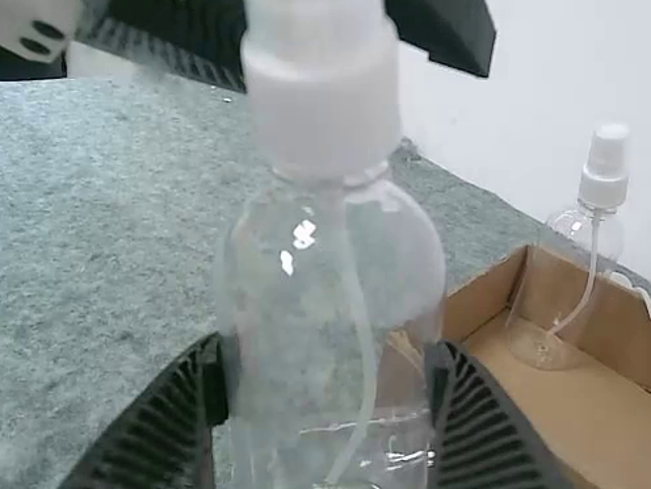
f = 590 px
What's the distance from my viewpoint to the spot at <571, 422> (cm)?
34.0
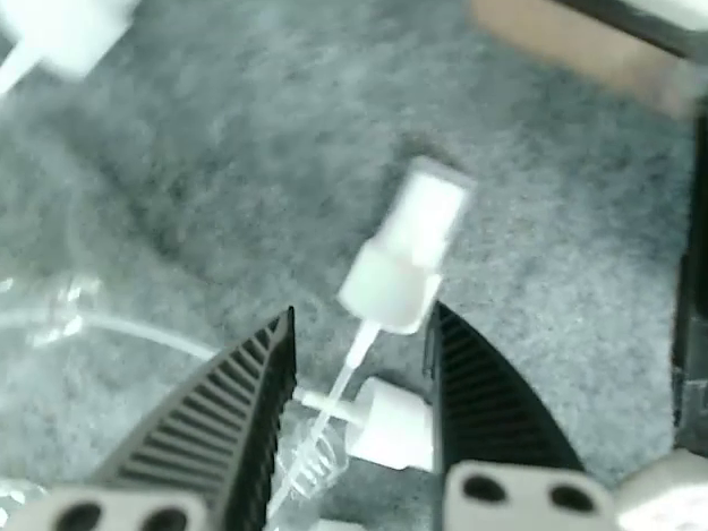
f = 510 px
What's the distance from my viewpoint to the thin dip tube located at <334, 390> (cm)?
16.1
